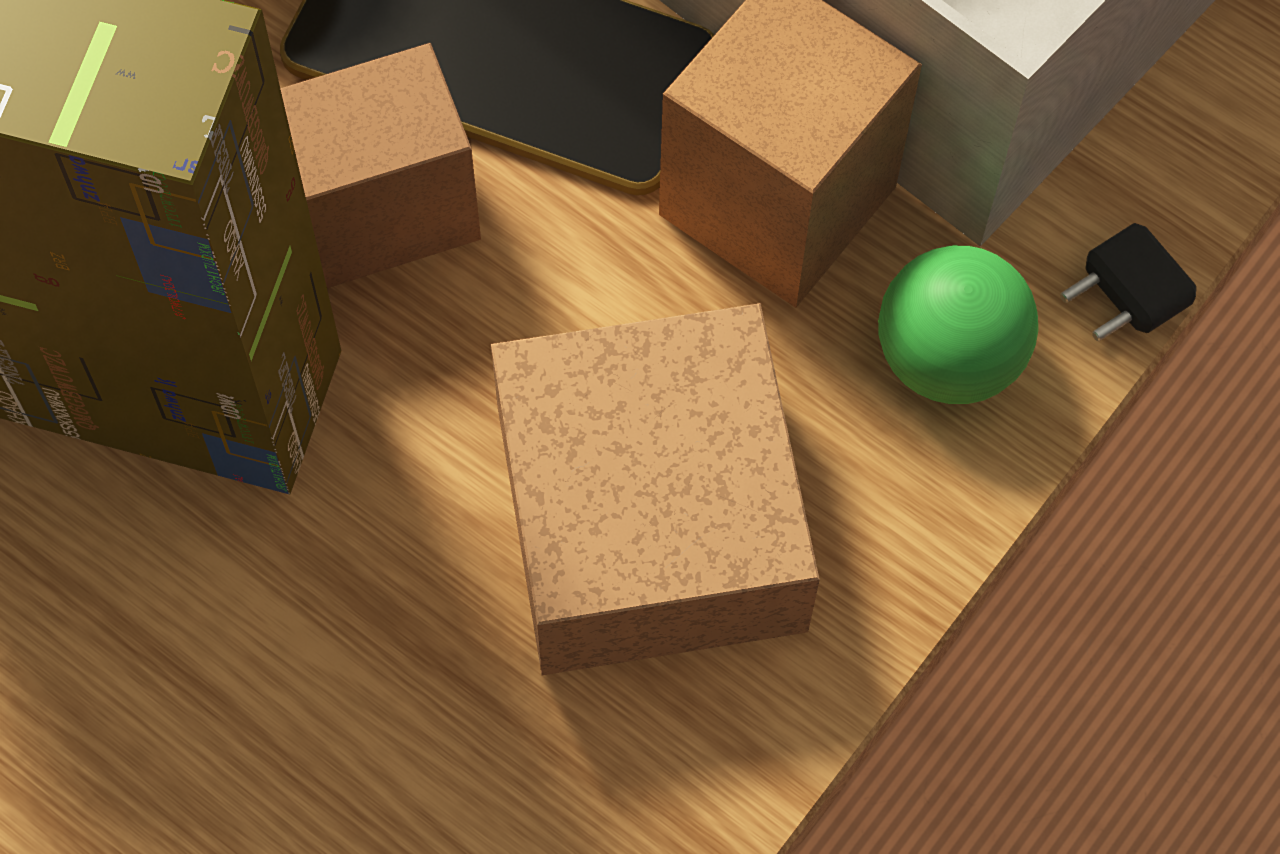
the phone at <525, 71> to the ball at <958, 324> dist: 8.1 in
